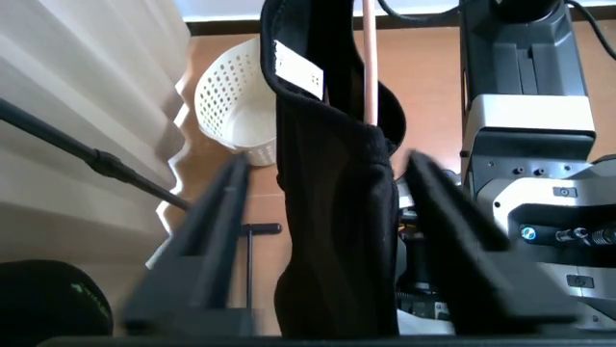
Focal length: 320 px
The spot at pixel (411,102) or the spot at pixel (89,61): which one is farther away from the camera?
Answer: the spot at pixel (411,102)
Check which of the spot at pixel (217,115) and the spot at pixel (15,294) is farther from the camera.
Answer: the spot at pixel (217,115)
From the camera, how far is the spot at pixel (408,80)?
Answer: roughly 1.45m
